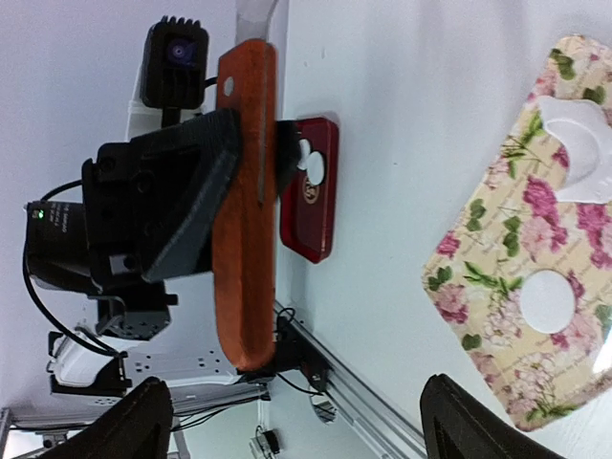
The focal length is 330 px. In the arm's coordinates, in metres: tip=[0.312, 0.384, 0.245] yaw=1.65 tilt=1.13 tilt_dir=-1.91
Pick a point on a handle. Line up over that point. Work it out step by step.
Handle: at (247, 192)
Going straight down, the gripper lands at: (566, 280)
Offset right in the image ≈ -0.019 m
Offset up in the image ≈ 0.062 m
Image right, in the arm's axes = (cos(yaw), sin(yaw)) = (cos(1.65), sin(1.65)) = (-0.079, 0.997)
Image up, in the arm's axes = (-sin(yaw), cos(yaw)) = (-0.997, -0.079)
Move = offset right · image right + offset up · image up = -0.019 · (-0.079, 0.997) + 0.062 · (-0.997, -0.079) = (-0.060, -0.024) m
Target = tip + move = (0.312, 0.384) + (-0.060, -0.024) = (0.252, 0.360) m
Distance to move = √((-0.060)² + (-0.024)²) = 0.065 m
Lined up to begin with (within 0.02 m)? 0.065 ≥ 0.02, so no
